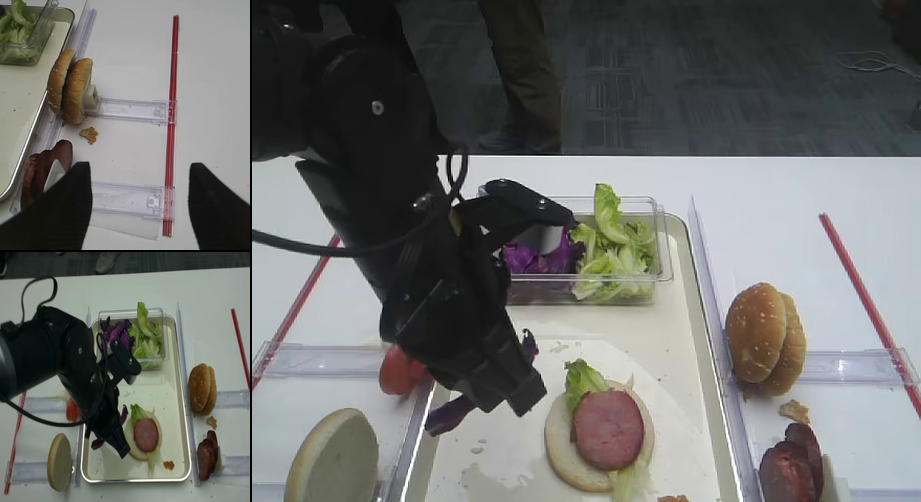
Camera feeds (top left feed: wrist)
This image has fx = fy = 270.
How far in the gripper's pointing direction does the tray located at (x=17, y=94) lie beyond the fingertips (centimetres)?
28.8cm
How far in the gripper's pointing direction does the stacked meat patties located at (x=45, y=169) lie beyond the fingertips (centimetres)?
13.7cm
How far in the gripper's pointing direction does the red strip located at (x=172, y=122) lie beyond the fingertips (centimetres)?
24.2cm
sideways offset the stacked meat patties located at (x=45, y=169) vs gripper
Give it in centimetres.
left by 9.7cm
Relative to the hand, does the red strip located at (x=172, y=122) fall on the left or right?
right
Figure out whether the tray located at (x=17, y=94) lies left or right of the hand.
left
